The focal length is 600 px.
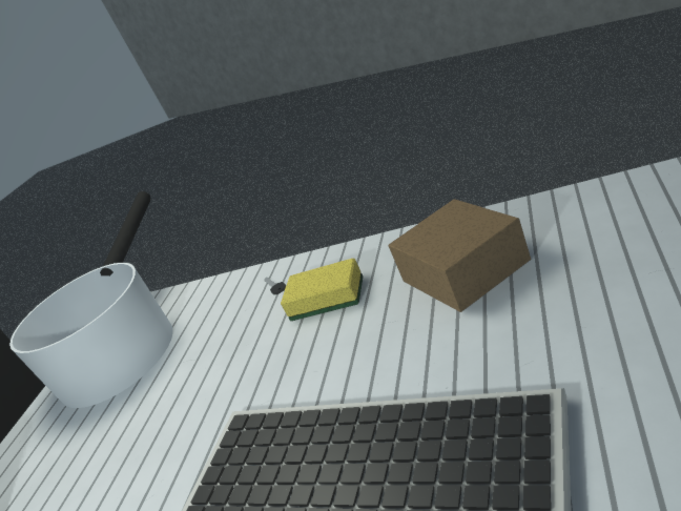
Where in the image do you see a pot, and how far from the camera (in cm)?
(106,340), 67.4 cm

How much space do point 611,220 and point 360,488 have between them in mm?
369

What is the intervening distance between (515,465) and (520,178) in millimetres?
1781

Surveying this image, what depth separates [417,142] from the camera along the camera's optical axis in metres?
2.692

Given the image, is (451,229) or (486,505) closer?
(486,505)

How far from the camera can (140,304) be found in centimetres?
71.4

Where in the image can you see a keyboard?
[393, 481]

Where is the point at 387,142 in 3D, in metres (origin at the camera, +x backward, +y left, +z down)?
(-2.844, -0.220, -0.533)

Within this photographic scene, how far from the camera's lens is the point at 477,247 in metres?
0.563

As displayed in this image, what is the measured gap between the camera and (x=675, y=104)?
2.056 metres

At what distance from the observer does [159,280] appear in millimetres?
2572

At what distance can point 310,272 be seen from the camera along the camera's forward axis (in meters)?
0.698

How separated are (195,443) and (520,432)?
12.26 inches

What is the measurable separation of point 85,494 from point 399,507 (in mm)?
338

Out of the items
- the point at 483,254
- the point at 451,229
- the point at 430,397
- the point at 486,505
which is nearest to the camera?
the point at 486,505

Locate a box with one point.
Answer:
(460,252)

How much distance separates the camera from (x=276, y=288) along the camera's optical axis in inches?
29.57

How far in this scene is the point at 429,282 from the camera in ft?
1.959

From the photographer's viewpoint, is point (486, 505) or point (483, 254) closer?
point (486, 505)

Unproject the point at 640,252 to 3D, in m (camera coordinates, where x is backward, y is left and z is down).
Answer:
(-0.547, -0.270, -0.002)
